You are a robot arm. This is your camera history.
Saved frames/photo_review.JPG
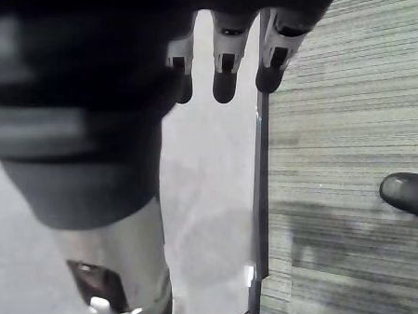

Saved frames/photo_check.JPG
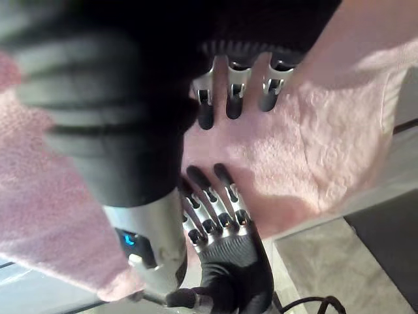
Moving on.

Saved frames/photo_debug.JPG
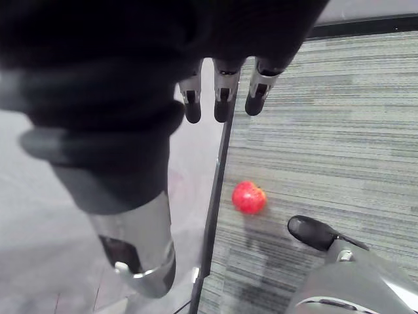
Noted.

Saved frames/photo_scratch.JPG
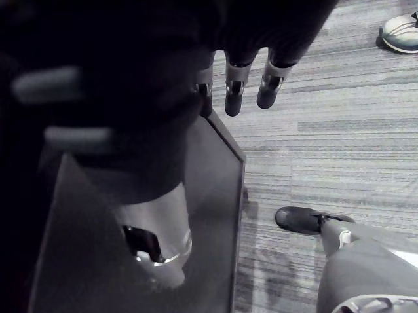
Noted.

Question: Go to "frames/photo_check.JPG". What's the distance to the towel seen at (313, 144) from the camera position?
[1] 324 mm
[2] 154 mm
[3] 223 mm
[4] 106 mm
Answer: [3]

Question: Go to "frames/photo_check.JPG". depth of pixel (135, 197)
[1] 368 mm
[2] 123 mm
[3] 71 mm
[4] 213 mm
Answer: [3]

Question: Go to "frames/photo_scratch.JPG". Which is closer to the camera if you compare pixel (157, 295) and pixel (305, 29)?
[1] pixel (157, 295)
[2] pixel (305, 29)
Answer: [2]

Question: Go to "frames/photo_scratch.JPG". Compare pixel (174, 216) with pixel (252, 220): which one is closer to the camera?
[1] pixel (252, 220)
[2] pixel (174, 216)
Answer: [2]

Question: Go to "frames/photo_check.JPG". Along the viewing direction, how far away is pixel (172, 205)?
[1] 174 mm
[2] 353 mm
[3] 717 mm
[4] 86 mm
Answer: [4]

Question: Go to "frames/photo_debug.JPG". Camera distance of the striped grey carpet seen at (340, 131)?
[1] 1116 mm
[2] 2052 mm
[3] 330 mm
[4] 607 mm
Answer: [4]

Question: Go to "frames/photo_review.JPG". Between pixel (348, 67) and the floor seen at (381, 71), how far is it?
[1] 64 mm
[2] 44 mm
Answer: [1]

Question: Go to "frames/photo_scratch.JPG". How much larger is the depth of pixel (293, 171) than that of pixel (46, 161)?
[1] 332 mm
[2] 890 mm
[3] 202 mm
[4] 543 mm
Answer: [4]

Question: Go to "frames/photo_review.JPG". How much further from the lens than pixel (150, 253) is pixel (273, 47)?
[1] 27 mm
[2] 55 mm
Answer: [2]

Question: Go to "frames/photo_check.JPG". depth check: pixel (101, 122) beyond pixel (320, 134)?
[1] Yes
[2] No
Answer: [2]

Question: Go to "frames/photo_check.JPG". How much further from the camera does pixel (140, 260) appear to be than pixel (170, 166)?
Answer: 21 mm.

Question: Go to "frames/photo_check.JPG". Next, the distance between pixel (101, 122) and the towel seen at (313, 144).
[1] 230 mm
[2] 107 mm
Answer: [1]

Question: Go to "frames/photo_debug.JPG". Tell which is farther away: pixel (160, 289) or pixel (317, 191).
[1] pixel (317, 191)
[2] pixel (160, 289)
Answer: [1]

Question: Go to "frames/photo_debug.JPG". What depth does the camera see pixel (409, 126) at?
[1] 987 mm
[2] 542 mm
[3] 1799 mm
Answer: [2]

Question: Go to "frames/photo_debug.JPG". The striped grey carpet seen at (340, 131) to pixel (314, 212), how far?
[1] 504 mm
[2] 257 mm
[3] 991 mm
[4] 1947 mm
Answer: [2]

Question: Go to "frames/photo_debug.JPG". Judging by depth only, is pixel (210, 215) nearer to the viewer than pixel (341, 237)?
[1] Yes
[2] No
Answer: [2]

